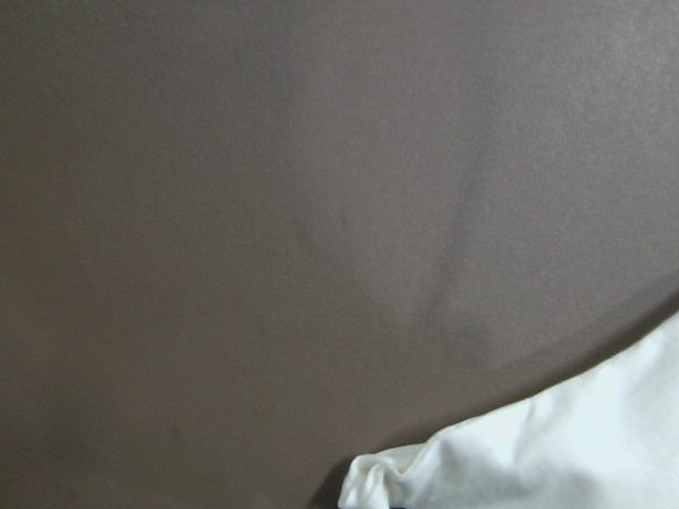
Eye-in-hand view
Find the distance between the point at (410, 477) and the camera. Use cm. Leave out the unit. 14.5
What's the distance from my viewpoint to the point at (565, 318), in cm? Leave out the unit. 15.9
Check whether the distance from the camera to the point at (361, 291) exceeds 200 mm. no
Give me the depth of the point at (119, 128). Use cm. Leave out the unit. 15.4
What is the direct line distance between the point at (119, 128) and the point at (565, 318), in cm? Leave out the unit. 14.7
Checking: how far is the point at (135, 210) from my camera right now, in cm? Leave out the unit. 15.4
